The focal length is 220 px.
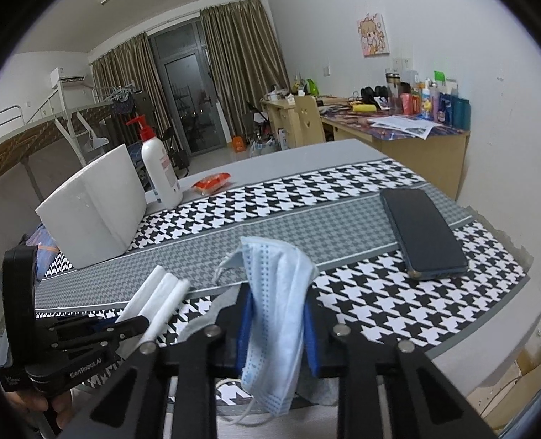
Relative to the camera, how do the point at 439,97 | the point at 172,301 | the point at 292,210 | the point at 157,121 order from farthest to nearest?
the point at 157,121
the point at 439,97
the point at 292,210
the point at 172,301

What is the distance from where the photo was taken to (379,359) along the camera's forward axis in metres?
0.058

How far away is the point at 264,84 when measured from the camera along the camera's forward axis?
3.211 m

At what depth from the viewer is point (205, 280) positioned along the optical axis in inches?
9.23

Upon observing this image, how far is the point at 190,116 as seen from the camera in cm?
346.5

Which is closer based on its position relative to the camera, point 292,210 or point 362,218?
point 362,218

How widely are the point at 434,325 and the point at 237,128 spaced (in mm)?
3858

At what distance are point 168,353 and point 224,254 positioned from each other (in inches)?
7.94

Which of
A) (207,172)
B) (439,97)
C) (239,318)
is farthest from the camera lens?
(439,97)

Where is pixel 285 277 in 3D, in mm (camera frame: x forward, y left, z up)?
(106, -7, -29)

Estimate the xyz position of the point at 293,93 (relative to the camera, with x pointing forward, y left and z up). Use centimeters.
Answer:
(254.8, -29.7, 168.6)

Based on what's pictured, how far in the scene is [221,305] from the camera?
0.579 feet

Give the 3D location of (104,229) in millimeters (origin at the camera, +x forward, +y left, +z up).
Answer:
(283, 272, -11)

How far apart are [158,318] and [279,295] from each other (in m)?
0.160

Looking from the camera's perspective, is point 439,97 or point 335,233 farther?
point 439,97

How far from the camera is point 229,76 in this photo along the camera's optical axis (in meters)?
3.040

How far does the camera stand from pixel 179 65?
9.518ft

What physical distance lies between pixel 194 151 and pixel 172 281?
407.6cm

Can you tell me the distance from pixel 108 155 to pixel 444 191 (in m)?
1.178

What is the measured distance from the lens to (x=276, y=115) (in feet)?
7.968

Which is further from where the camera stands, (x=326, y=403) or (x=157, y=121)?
(x=157, y=121)

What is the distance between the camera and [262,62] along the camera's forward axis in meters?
2.999

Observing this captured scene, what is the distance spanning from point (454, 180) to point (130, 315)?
3.886 feet
